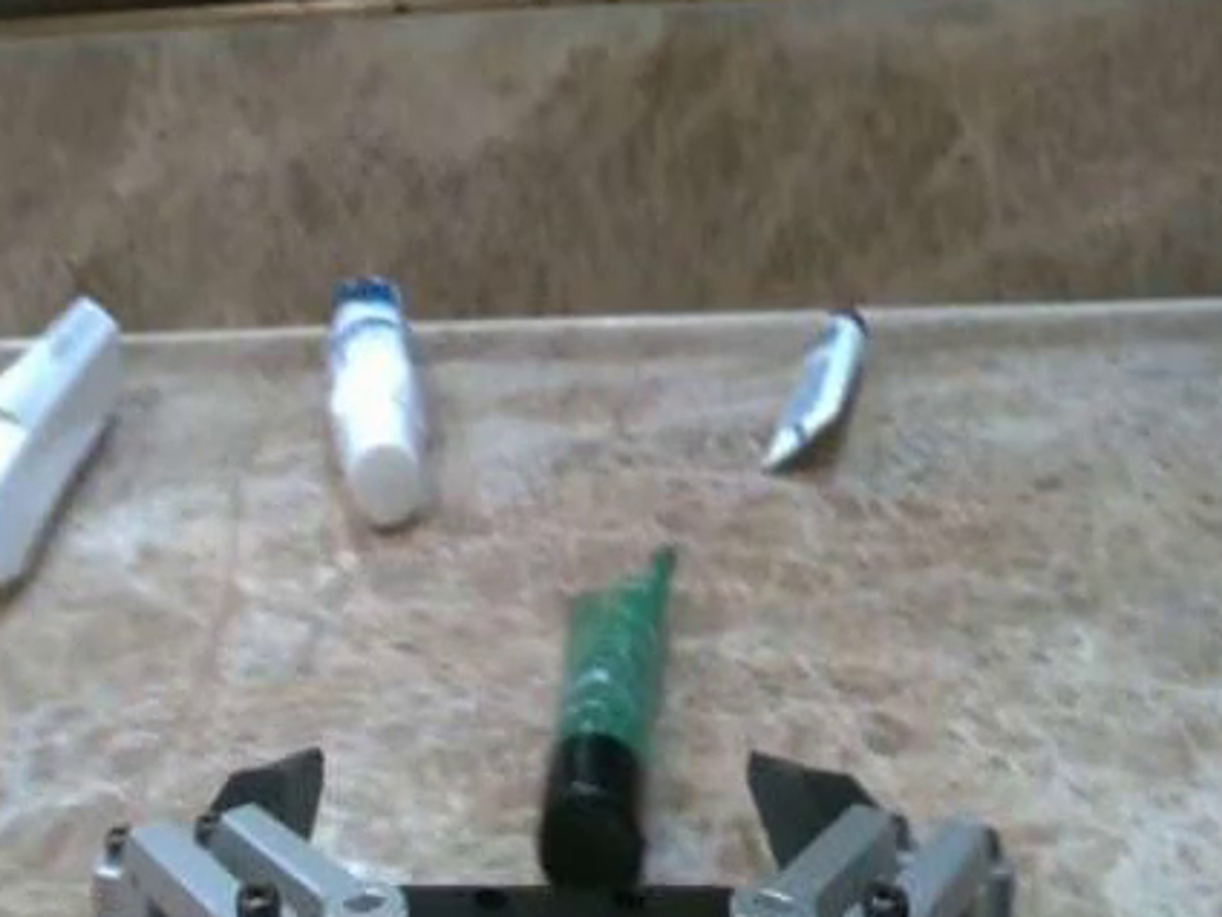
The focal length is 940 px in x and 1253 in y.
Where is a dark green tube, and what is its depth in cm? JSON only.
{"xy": [618, 624], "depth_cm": 25.5}
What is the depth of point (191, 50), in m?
0.483
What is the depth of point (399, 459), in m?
0.341
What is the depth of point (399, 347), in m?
0.382
